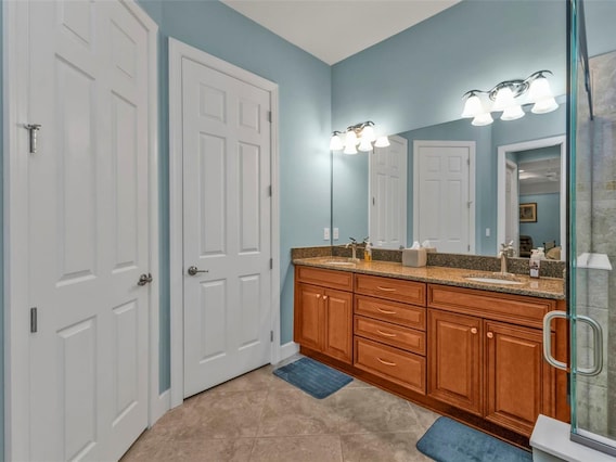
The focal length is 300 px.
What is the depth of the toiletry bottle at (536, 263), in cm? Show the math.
Edge pixels: (539, 248), (532, 277)
Actual span ≈ 19.3 cm
Span in pixels = sqrt((539 - 532)^2 + (277 - 248)^2) = 30 px
Depth = focal length * actual span / span in pixels = 300 * 19.3 / 30 = 193.0 cm
